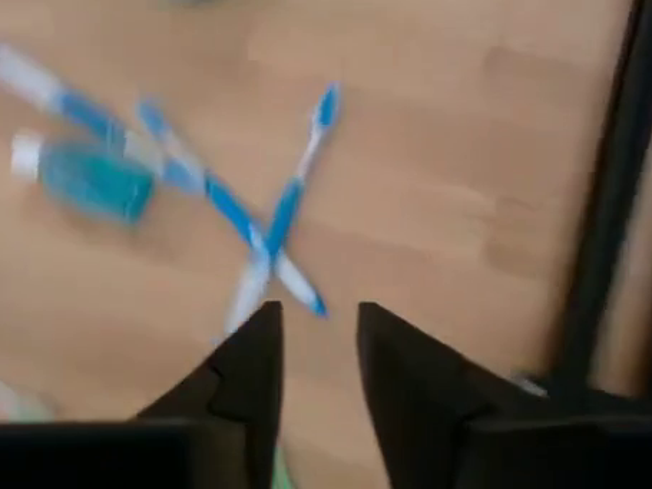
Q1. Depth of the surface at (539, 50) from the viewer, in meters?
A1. 0.311 m

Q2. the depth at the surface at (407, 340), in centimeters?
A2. 8.6 cm

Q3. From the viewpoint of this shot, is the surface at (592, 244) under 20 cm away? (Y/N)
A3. N

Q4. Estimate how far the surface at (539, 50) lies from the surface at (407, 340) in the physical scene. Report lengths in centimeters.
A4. 29.2 cm

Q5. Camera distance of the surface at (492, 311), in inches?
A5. 12.0 in

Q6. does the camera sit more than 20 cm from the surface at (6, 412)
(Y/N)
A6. Y

